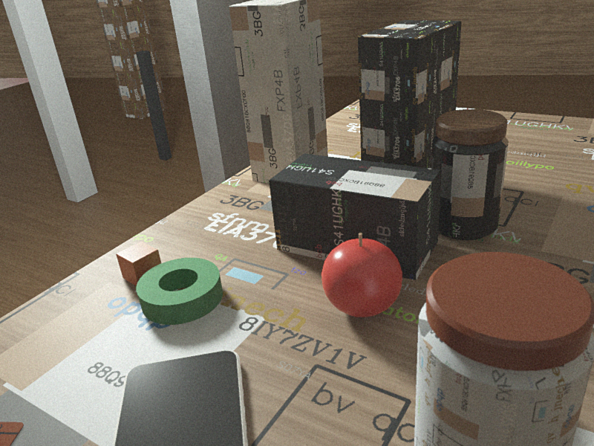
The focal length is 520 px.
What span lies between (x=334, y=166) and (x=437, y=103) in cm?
14.0

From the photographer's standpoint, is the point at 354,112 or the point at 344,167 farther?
the point at 354,112

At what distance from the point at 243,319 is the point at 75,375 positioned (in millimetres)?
124

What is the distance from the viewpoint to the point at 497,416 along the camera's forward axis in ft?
0.687

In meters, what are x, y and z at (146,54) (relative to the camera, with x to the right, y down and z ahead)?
(-0.705, -0.788, 2.439)

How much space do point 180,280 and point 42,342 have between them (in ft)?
0.373

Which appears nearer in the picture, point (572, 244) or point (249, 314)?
point (249, 314)

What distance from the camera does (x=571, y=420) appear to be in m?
0.217

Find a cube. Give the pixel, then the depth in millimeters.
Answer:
(137, 261), 442 millimeters

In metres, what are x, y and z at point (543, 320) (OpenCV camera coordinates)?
(0.097, 0.038, 0.204)

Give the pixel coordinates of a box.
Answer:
(355, 205)

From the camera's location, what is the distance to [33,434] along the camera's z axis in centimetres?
32.0

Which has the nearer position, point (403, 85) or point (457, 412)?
point (457, 412)

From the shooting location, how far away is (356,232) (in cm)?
43.3

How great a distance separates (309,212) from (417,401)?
22.2cm

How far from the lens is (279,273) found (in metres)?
0.454

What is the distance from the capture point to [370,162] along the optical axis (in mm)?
468

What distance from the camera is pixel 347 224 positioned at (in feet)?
1.423

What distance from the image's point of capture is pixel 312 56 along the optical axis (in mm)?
573
